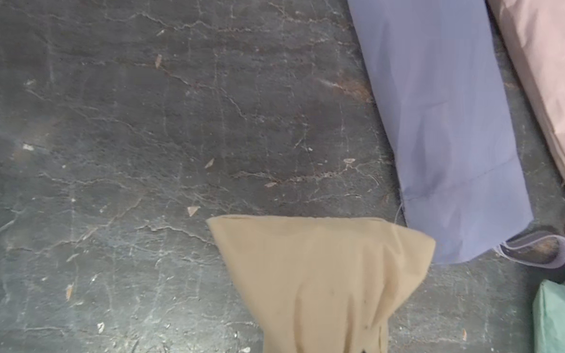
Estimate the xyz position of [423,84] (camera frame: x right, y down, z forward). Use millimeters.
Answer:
(71, -43, 155)

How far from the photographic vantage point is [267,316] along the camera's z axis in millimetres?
89

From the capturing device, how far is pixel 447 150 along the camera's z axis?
0.500ft

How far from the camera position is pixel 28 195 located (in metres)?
0.166

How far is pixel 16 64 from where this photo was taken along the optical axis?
168 millimetres

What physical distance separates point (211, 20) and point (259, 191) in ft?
0.287

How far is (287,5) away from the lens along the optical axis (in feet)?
0.607

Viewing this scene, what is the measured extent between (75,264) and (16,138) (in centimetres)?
6.1

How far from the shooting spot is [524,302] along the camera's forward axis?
0.196 meters

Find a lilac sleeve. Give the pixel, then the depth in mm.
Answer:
[431, 90], 154 mm

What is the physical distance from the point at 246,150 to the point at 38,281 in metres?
0.113

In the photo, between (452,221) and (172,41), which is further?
(172,41)

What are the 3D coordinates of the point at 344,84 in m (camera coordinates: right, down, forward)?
(0.037, -0.050, 0.187)

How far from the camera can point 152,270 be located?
17.1 cm

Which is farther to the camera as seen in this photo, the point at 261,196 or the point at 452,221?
the point at 261,196

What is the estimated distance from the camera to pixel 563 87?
16.8cm

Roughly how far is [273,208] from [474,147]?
109 mm
